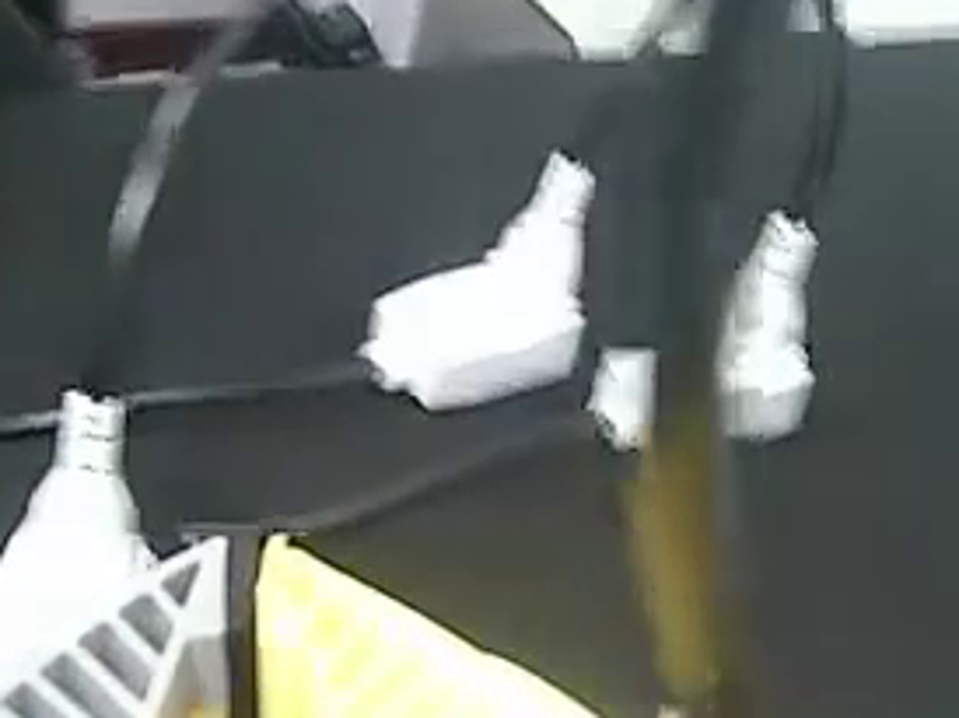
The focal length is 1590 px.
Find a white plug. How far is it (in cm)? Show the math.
Pixel: (484, 330)
Edge pixels: (474, 265), (564, 372)
Span in pixels = sqrt((564 - 474)**2 + (372 - 265)**2) = 140 px
Real span ~ 3.7 cm
Depth = focal length * real span / span in pixels = 1590 * 3.7 / 140 = 42.0 cm
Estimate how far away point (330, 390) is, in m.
0.404
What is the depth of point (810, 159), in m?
0.511
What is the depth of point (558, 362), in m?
0.417
